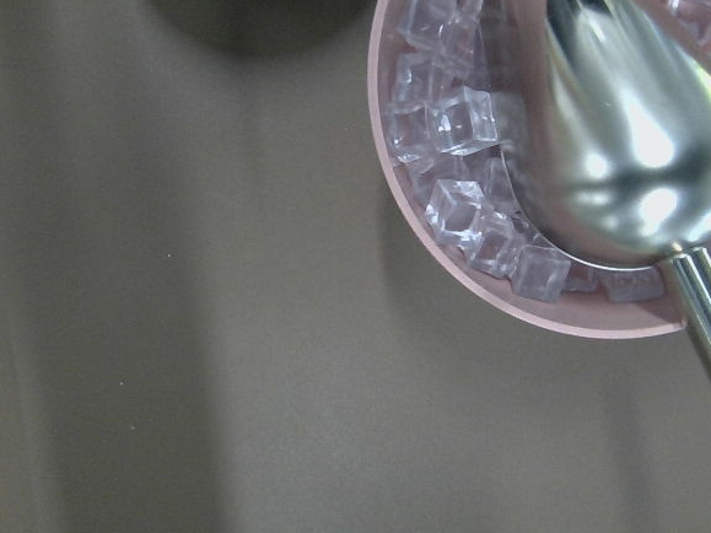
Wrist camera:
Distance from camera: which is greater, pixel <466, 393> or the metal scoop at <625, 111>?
pixel <466, 393>
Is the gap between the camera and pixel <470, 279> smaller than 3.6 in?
Nope
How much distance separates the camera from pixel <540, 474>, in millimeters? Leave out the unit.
332
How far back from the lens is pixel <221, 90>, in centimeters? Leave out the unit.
30.1
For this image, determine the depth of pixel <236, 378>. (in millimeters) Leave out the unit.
317
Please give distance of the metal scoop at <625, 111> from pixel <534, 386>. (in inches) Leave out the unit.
6.7
